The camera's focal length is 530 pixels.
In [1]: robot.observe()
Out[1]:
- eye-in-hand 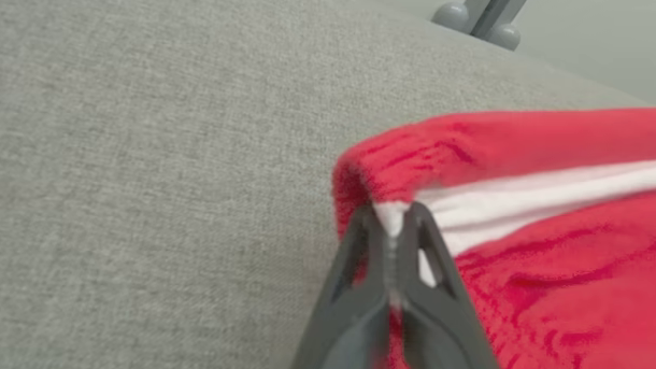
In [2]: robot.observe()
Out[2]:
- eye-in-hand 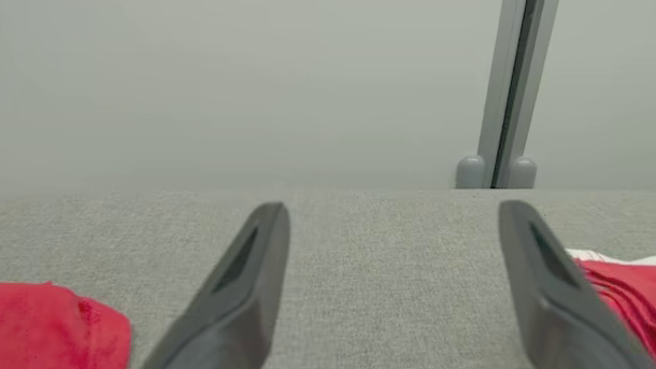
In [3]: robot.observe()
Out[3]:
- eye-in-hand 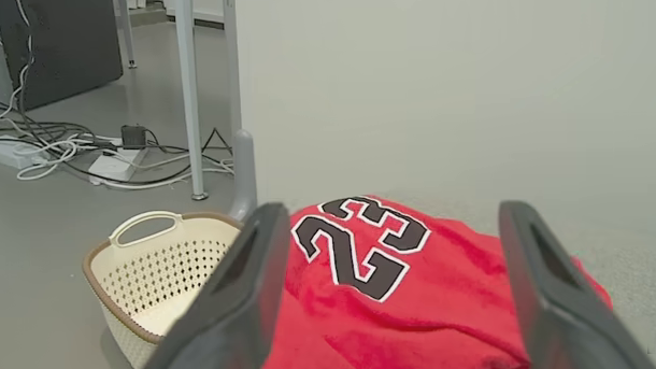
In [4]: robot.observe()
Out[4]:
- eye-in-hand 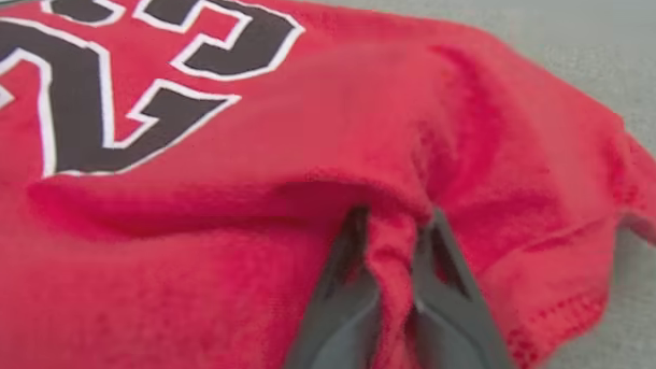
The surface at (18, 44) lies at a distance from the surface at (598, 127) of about 18 cm.
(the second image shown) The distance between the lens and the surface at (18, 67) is 66 cm.
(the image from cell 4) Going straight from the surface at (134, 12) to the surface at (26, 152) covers 6 cm.
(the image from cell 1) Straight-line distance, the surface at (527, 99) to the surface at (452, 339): 22 cm.
